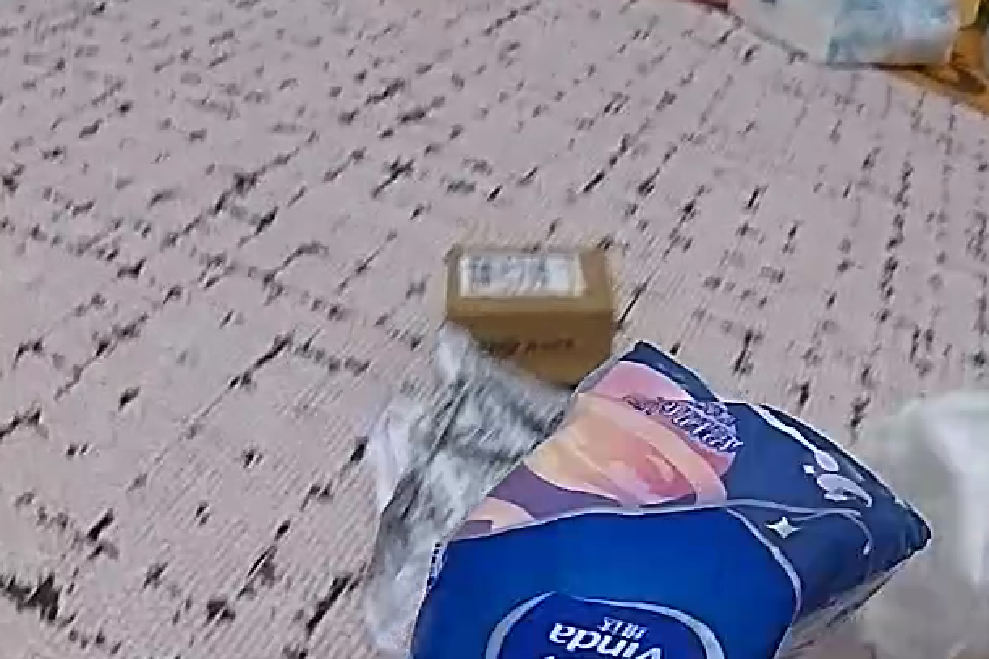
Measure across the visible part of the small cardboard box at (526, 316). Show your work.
True size ≈ 4.5 cm
Edge pixels: (447, 316), (614, 316)
Size in pixels = 614 - 447 = 167 px
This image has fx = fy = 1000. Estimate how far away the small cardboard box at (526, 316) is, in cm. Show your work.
Depth = focal length × true size / size in pixels = 1000 × 4.5 / 167 = 26.9 cm
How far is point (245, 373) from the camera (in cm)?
26.8
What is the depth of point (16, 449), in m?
0.23
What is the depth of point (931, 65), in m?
0.61
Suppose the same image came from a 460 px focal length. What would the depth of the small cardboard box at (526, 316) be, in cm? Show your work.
Depth = focal length × true size / size in pixels = 460 × 4.5 / 167 = 12.4 cm
